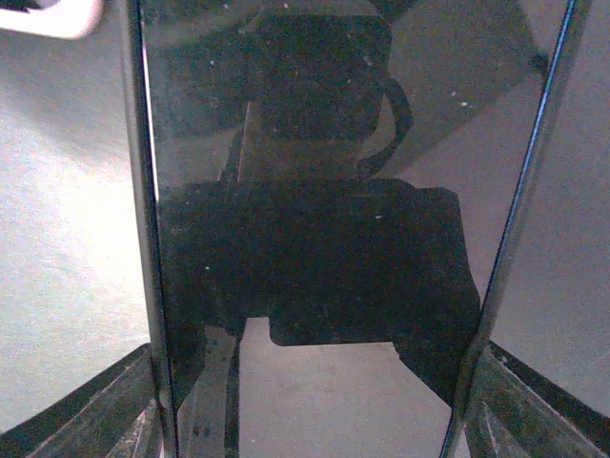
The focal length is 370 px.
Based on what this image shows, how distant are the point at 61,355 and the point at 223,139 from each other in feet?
0.534

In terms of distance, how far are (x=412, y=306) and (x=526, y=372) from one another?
0.025 metres

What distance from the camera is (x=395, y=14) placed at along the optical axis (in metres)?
0.065

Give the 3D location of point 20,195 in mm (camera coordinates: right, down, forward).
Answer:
(-122, -15, 160)

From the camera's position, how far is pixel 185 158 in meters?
0.072

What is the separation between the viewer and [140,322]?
167 millimetres

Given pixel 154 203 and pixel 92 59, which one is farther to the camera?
pixel 92 59

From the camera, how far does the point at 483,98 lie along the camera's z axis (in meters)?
0.070

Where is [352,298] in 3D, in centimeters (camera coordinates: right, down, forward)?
(1.1, 1.5, 8.4)

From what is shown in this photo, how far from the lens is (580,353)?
5.90 inches

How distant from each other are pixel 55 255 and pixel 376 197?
0.505ft

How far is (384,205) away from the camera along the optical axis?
7.7 centimetres

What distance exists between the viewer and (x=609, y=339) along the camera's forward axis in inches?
5.80

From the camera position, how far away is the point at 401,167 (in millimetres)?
74

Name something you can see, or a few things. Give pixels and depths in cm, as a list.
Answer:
- bare black phone (315, 239): 7.9 cm

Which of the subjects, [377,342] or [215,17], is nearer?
[215,17]

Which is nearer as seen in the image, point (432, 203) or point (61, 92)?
point (432, 203)

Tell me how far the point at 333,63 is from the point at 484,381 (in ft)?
0.234
